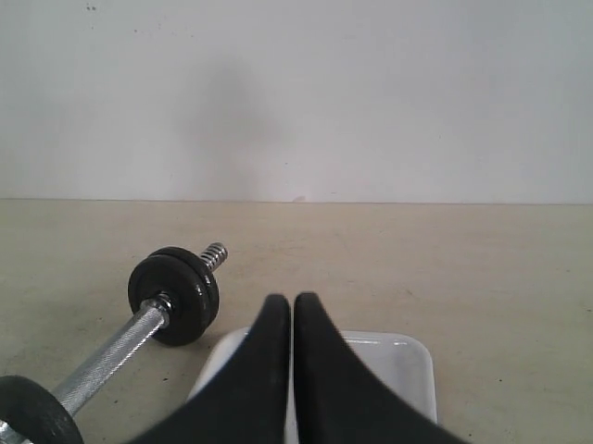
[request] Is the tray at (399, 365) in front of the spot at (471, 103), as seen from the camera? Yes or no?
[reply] Yes
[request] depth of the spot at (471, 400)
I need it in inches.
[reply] Around 14.2in
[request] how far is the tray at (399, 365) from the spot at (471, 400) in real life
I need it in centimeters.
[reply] Around 6.2cm
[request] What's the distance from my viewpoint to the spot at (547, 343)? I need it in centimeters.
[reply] Around 40.8cm
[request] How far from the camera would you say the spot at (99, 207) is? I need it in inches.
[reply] Around 33.2in
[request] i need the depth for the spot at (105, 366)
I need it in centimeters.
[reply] Around 37.3cm
